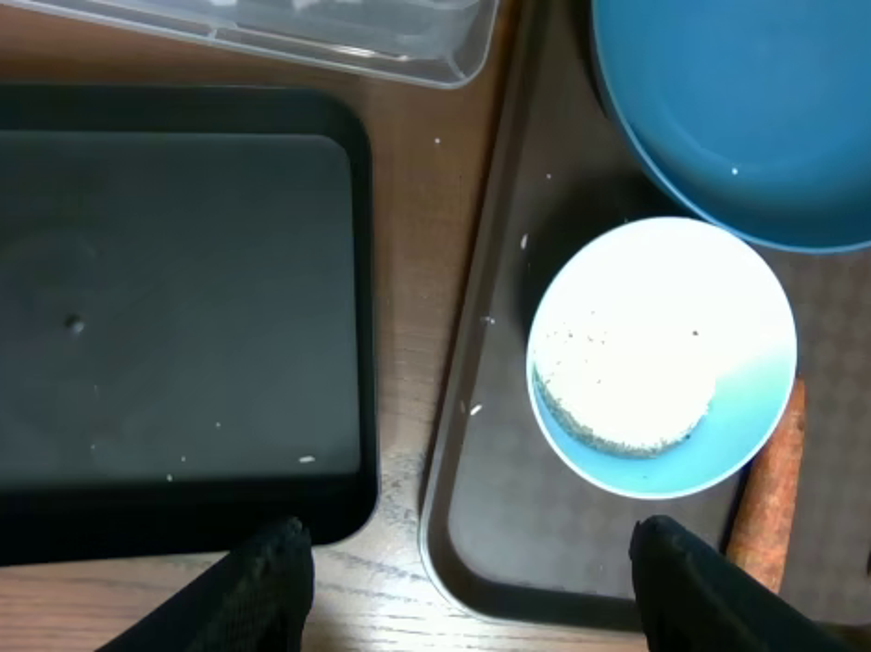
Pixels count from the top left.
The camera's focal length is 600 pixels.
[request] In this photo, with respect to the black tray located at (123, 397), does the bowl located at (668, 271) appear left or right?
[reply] Right.
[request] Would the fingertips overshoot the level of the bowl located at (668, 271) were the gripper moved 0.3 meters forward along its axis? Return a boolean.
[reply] True
